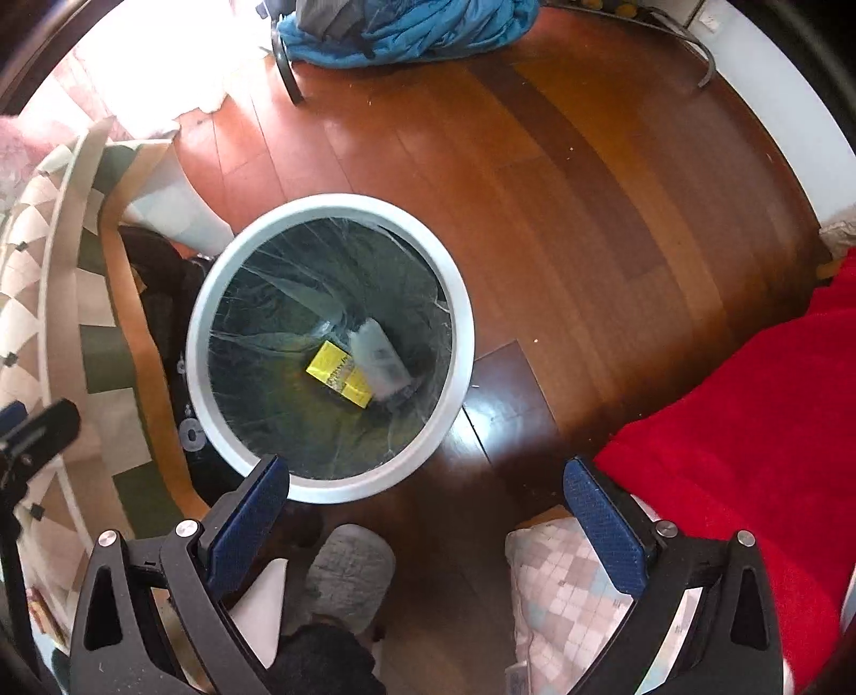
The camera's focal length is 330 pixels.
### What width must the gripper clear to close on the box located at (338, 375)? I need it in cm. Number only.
4.9

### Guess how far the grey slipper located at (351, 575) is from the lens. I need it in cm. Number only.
41.3

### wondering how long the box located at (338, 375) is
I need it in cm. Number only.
9.5

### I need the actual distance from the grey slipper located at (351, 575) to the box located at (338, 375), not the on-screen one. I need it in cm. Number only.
30.5

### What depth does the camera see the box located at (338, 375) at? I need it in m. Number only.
0.453

